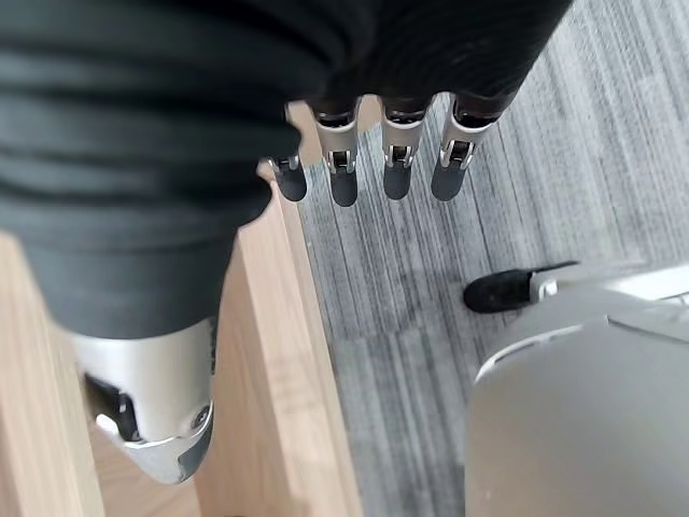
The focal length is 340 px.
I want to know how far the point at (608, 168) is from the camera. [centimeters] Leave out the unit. 52.4
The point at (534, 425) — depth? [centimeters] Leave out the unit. 11.0
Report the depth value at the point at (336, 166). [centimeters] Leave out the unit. 16.5
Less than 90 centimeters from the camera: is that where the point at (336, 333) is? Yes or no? Yes.
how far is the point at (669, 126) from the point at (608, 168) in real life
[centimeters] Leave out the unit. 9.6
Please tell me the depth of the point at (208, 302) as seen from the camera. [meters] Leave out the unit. 0.063
